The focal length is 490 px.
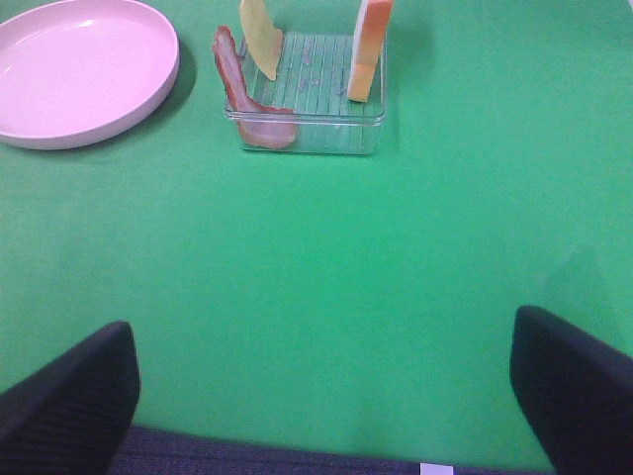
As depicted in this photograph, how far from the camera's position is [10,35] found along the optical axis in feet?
1.684

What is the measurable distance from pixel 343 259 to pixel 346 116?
0.117 meters

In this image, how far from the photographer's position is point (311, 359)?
0.335 m

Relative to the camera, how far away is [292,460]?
30.0 cm

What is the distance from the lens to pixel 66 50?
513mm

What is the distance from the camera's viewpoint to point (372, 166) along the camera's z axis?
42.9cm

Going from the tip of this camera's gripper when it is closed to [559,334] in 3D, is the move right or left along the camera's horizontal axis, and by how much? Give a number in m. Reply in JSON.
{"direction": "right", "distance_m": 0.049}

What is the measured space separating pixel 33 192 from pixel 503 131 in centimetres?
41.4

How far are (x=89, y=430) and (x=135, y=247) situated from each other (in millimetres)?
309

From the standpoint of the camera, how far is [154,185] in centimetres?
42.4

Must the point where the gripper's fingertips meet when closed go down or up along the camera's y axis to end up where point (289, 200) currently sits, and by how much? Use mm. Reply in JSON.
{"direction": "up", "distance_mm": 48}

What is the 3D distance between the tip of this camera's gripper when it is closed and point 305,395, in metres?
0.218

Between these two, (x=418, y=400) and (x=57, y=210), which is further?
(x=57, y=210)

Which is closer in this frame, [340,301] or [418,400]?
[418,400]

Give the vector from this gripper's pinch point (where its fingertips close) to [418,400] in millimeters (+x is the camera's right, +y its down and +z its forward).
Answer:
(66, 84, 198)

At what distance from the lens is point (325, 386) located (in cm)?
32.5

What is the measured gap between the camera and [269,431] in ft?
1.020

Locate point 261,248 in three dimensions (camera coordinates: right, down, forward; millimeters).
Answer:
(-43, 23, 386)

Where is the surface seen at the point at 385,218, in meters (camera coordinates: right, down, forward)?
(0.056, -0.001, 0.398)

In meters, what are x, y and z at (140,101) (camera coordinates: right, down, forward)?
(-0.154, -0.104, 0.437)

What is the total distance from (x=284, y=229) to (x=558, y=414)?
0.999ft

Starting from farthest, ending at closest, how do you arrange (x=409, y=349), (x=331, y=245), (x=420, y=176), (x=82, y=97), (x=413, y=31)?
(x=413, y=31) → (x=82, y=97) → (x=420, y=176) → (x=331, y=245) → (x=409, y=349)

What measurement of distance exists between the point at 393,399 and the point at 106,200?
0.278m

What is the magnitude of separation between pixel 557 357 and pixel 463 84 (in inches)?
16.75

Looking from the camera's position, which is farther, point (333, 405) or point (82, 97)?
point (82, 97)

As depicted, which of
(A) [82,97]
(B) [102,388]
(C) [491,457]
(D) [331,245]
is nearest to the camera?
(B) [102,388]

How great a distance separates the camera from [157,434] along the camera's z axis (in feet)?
1.025
